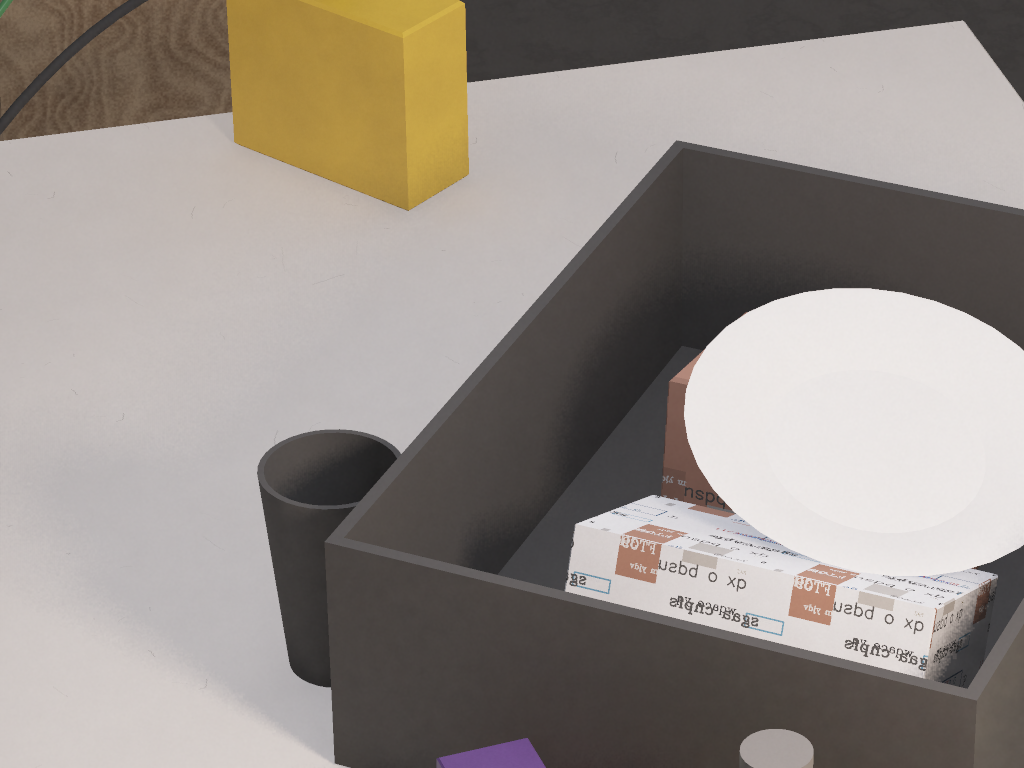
From the point at 479,71, how far is the plate at 866,430? Roughly is fine. 1.9 meters
How far away from the viewer does the point at 901,507 sit? Roughly is fine. 2.0 meters
I want to know how far the plate at 866,430 is from the camera. Roughly is fine. 2.0 meters
How long would a straight line from the point at 901,507 to the point at 113,110 be? Roughly is fine. 1.5 meters
Can you measure the point at 612,732 to the point at 98,373? Roughly is fine. 0.5 meters
